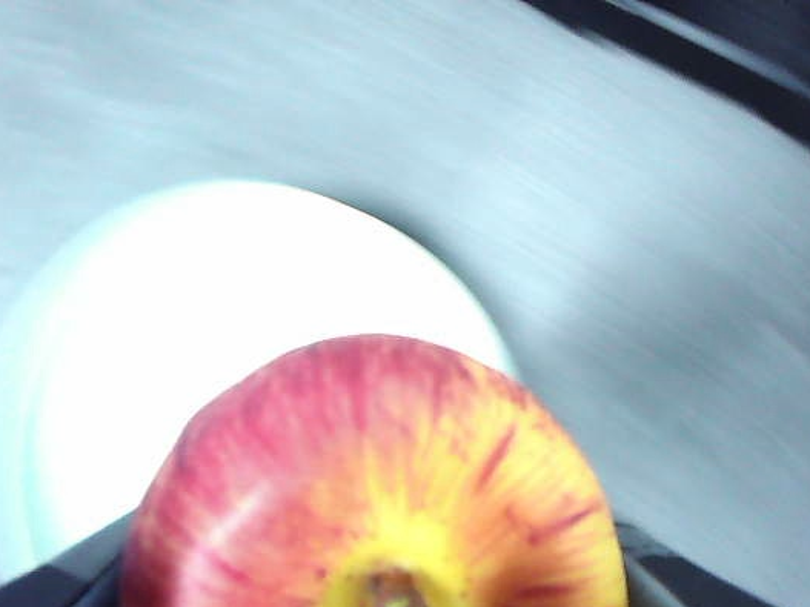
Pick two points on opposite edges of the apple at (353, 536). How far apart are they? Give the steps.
True size ~ 7.2 cm
Endpoints: (129, 536), (615, 536)
Size in the image = 615 - 129 = 486 px
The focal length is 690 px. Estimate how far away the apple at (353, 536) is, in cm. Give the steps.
Depth = focal length * true size / size in the image = 690 * 7.2 / 486 = 10.2 cm
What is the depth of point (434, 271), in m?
0.266
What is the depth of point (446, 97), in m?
0.287
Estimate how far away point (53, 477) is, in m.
0.274
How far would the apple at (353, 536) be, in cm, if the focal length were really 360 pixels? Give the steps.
Depth = focal length * true size / size in the image = 360 * 7.2 / 486 = 5.3 cm
